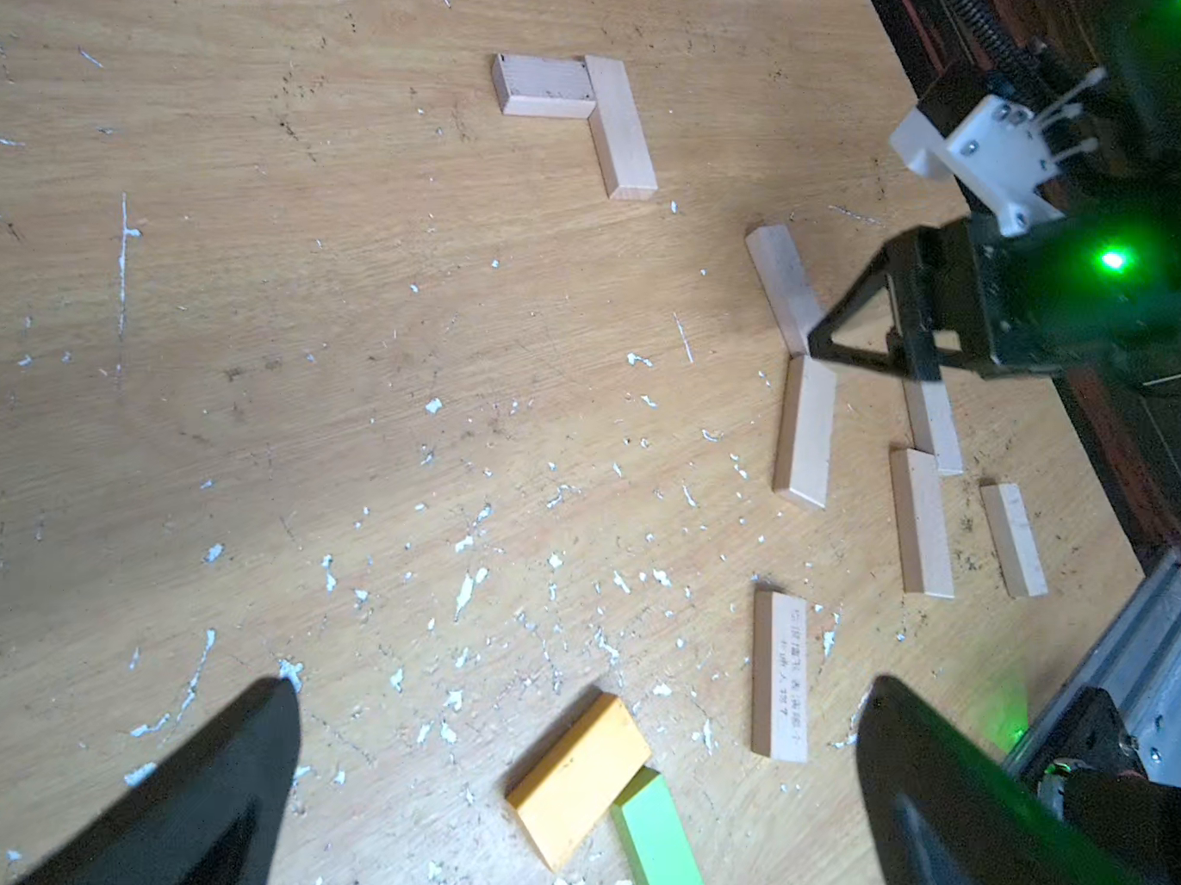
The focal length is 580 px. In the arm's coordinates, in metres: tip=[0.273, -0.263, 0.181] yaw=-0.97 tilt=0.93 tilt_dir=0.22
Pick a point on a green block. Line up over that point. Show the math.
Green block: pixel (645, 812)
Where the gripper would land: (378, 657)
Error right in the image: about 0.119 m
Error up in the image: about -0.062 m
Image right, in the arm's axes = (cos(yaw), sin(yaw)) = (cos(-0.97), sin(-0.97)) = (0.565, -0.825)
Image up, in the arm's axes = (-sin(yaw), cos(yaw)) = (0.825, 0.565)
Move = error right * image right + error up * image up = 0.119 * (0.565, -0.825) + (-0.062) * (0.825, 0.565) = (0.016, -0.133) m
Goal = tip + move = (0.273, -0.263) + (0.016, -0.133) = (0.289, -0.396) m
Distance to move = sqrt(0.016^2 + (-0.133)^2) = 0.134 m
Lined up before the move (within 0.02 m)? 0.134 >= 0.02, so no
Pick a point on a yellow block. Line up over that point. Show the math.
Yellow block: pixel (576, 779)
Where the gripper would land: (378, 657)
Error right in the image: about 0.084 m
Error up in the image: about -0.047 m
Image right, in the arm's axes = (cos(yaw), sin(yaw)) = (cos(-0.97), sin(-0.97)) = (0.565, -0.825)
Image up, in the arm's axes = (-sin(yaw), cos(yaw)) = (0.825, 0.565)
Move = error right * image right + error up * image up = 0.084 * (0.565, -0.825) + (-0.047) * (0.825, 0.565) = (0.009, -0.096) m
Goal = tip + move = (0.273, -0.263) + (0.009, -0.096) = (0.282, -0.359) m
Distance to move = sqrt(0.009^2 + (-0.096)^2) = 0.096 m
Lined up before the move (within 0.02 m)? 0.096 >= 0.02, so no
